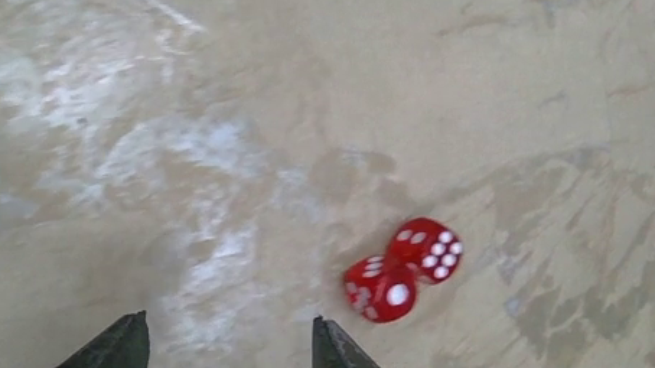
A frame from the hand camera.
1. For this image, determine the depth of the red die at (381, 289). (Unit: centimetres)
20.1 centimeters
2. Verify: width of the red die at (381, 289) > 0.97 centimeters? Write 1 for yes and 0 for no.
1
